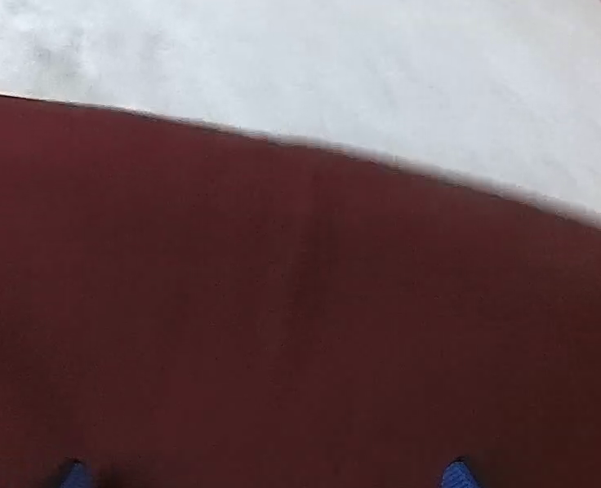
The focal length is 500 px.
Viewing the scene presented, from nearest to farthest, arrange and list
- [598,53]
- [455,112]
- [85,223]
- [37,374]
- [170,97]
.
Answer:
1. [37,374]
2. [85,223]
3. [170,97]
4. [455,112]
5. [598,53]

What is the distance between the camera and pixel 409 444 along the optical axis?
0.13m

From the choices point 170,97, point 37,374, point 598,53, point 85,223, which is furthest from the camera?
point 598,53

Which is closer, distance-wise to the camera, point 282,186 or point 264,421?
point 264,421

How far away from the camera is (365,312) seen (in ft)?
0.50

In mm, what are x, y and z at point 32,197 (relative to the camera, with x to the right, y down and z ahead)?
(-85, -17, 145)

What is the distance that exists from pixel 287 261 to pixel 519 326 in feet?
0.28

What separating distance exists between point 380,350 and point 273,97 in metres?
0.13

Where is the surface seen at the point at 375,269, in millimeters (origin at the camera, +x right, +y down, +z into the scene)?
(24, 8, 161)

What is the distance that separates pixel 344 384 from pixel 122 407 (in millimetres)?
61

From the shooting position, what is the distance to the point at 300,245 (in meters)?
0.16

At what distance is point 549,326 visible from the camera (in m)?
0.17

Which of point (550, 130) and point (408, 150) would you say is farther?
point (550, 130)

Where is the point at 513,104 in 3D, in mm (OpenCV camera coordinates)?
(134, -92, 291)

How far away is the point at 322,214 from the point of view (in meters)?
0.17

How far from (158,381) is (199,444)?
0.02 meters

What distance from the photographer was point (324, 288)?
6.00 inches

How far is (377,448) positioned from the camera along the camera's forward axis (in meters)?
0.13

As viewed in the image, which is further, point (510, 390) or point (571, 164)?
point (571, 164)

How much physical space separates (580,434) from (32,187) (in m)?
0.21

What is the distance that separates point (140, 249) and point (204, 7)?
0.20 m

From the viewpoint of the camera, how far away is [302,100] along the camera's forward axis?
22.9cm

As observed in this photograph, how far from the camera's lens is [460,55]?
319mm
